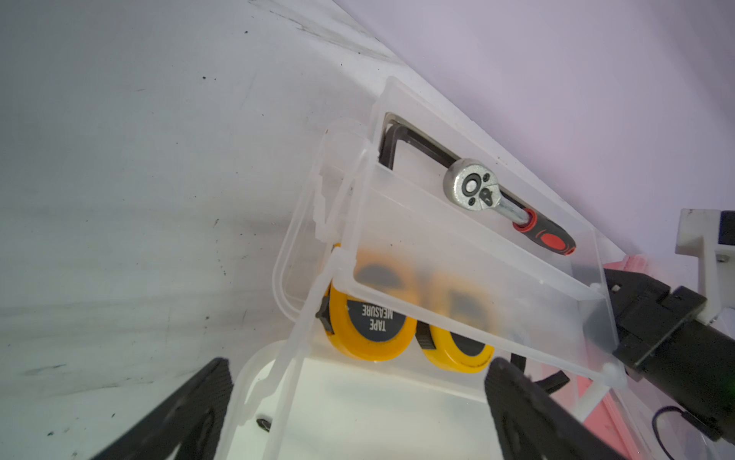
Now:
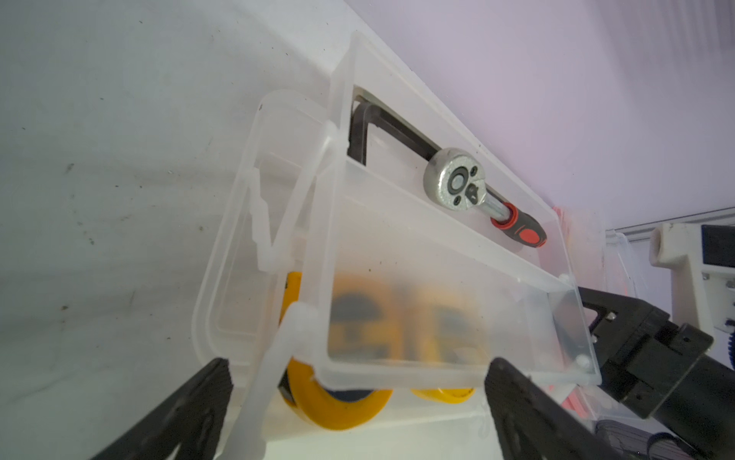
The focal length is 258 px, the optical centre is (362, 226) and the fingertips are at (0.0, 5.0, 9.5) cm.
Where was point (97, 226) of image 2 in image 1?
[228, 262]
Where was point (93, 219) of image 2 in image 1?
[226, 257]
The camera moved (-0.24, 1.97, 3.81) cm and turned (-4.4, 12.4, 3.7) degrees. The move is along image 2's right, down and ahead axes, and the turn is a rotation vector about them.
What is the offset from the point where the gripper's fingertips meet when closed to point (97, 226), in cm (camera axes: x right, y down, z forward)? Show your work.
In image 1: (228, 262)
Lens distortion: small
Corrected for the turn = (228, 262) rotated by (4.4, -12.4, -3.7) degrees = (151, 258)
Shift in x = 151 - 97 = 54 px
Pixels from centre = 151 - 362 = -211 px
Depth = (focal length * move right - pixels from centre * move ahead) / shift = (258 * (-0.24) - (-211) * 3.81) / 54 = (-61.92 - (-803.91)) / 54 = 741.99 / 54 = 13.7 cm
Right of the camera = (x - centre x) * depth / focal length = (97 - 362) * 13.7 / 258 = -14.1 cm
Down from the camera = (y - centre y) * depth / focal length = (226 - 226) * 13.7 / 258 = 0.0 cm
Offset = (right, down, depth) - fingertips = (-14.1, 0.0, 13.7) - (0.0, 5.0, 9.5) = (-14.1, -5.0, 4.2) cm
Between the fingers? no
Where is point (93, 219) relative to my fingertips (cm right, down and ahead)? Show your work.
In image 1: (226, 257)
Lens distortion: small
Corrected for the turn = (226, 257) rotated by (4.4, -12.4, -3.7) degrees = (148, 252)
Shift in x = 148 - 93 = 55 px
Pixels from centre = 148 - 362 = -214 px
Depth = (focal length * move right - pixels from centre * move ahead) / shift = (258 * (-0.24) - (-214) * 3.81) / 55 = (-61.92 - (-815.34)) / 55 = 753.42 / 55 = 13.7 cm
Right of the camera = (x - centre x) * depth / focal length = (93 - 362) * 13.7 / 258 = -14.3 cm
Down from the camera = (y - centre y) * depth / focal length = (219 - 226) * 13.7 / 258 = -0.4 cm
Offset = (right, down, depth) - fingertips = (-14.3, -0.4, 13.7) - (0.0, 5.0, 9.5) = (-14.3, -5.4, 4.2) cm
Between the fingers? no
